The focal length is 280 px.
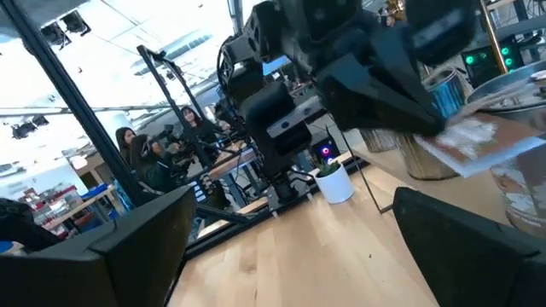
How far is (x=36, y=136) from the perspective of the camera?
427.0 cm

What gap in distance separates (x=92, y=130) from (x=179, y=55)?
4791mm

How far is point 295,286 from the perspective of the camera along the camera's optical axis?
466mm

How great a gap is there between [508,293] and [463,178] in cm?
23.3

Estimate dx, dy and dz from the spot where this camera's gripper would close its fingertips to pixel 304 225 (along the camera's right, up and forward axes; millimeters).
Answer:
(66, -152, 532)

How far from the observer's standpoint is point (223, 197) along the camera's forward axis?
2318 mm

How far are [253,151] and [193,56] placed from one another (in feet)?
12.267

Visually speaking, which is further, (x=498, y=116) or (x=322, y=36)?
(x=322, y=36)

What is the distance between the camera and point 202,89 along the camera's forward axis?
501.7 cm

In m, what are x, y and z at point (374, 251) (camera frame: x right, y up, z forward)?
(0.166, -0.162, 0.445)

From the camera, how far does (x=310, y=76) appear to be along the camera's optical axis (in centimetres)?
21.3

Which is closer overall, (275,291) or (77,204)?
(275,291)

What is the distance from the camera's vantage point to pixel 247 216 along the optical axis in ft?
2.592

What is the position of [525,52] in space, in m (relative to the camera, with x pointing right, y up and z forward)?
(2.769, 1.086, 3.000)

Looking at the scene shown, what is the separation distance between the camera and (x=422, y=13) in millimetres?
203

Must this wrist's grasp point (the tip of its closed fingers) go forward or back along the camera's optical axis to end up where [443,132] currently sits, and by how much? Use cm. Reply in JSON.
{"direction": "forward", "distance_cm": 4.8}

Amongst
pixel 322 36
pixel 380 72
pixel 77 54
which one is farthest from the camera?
pixel 77 54

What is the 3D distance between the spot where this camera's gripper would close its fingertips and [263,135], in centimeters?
11.1

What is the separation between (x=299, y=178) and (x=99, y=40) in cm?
464.7

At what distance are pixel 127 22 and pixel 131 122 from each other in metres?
1.651

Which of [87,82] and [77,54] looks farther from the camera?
[87,82]

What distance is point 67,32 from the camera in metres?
3.447

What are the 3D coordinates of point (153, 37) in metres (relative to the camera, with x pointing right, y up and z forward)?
(-2.047, 1.991, 4.768)

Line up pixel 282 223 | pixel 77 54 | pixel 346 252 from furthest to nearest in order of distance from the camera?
pixel 77 54 > pixel 282 223 > pixel 346 252

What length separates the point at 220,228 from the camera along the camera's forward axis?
83.2 cm

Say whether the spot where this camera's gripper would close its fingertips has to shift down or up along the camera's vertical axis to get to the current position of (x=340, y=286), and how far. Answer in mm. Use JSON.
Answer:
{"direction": "down", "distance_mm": 184}

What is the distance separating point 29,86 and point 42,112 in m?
0.507
